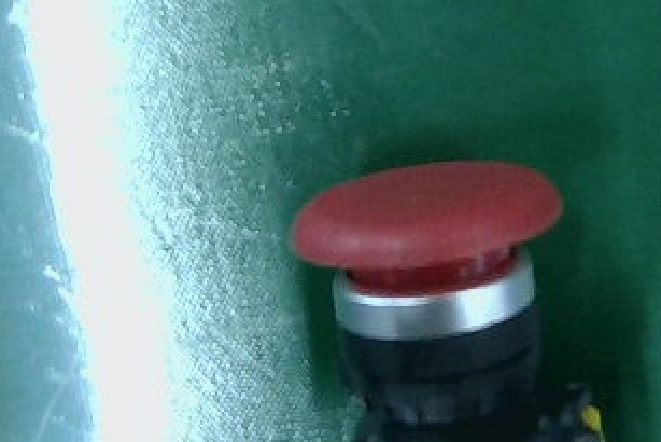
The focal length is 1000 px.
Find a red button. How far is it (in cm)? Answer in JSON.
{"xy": [442, 225], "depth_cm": 14.3}
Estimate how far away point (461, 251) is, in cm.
14.3
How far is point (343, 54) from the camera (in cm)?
16.5
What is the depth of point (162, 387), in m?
0.173
